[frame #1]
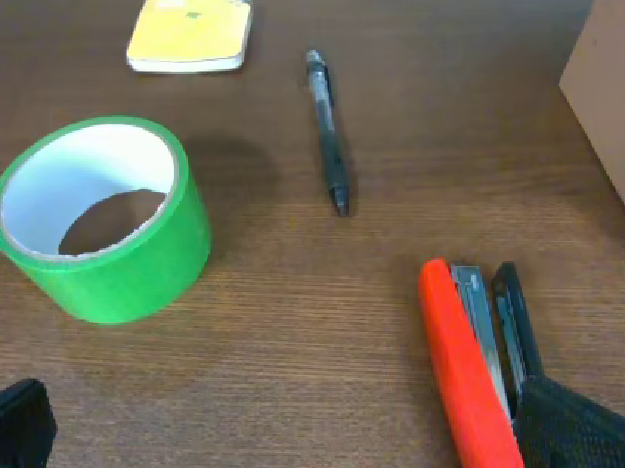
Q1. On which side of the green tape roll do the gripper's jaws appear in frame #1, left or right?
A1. right

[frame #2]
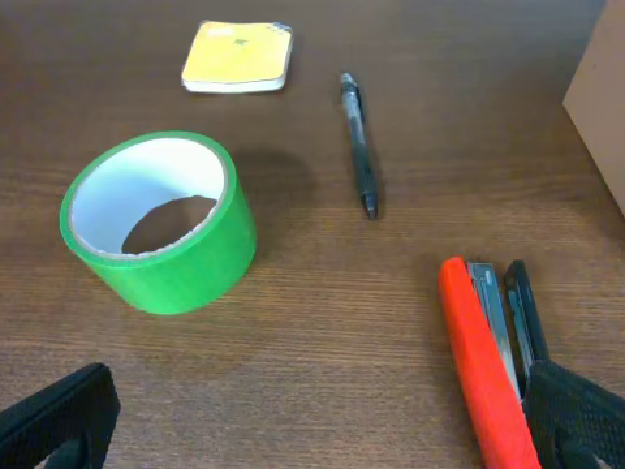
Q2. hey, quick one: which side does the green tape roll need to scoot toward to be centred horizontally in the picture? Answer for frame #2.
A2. right

